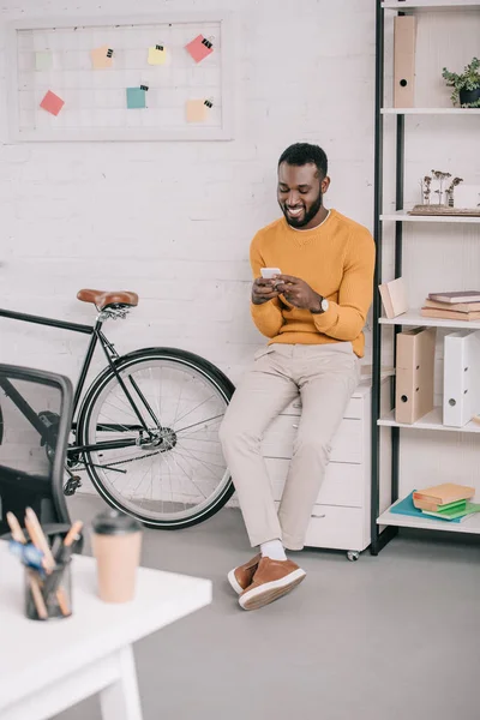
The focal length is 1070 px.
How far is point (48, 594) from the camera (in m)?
1.506
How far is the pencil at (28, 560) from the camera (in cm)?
150.2
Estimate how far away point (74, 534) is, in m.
1.604
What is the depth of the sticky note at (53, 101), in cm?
424.6
